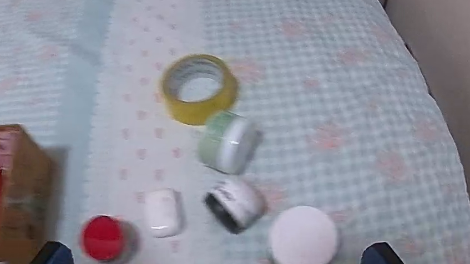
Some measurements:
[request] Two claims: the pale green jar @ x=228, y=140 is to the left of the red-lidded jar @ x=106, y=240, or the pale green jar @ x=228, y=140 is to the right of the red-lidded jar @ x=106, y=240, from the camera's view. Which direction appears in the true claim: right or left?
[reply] right
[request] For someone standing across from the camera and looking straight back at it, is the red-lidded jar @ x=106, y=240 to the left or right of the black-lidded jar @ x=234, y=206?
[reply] right
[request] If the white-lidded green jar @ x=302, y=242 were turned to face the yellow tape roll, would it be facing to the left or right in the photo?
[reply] left
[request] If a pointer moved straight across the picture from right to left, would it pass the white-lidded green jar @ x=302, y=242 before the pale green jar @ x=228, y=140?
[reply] yes
